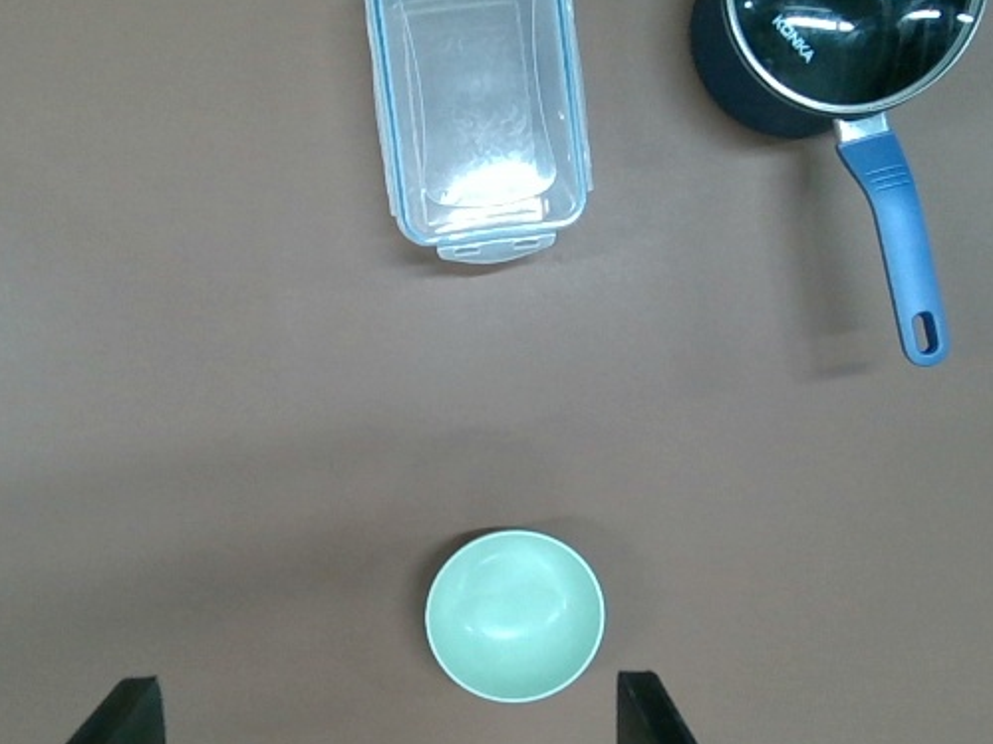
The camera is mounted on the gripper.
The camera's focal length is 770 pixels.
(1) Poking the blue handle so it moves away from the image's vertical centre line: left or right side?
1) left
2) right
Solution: 1
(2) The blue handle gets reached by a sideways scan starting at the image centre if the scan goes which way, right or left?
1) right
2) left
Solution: 1
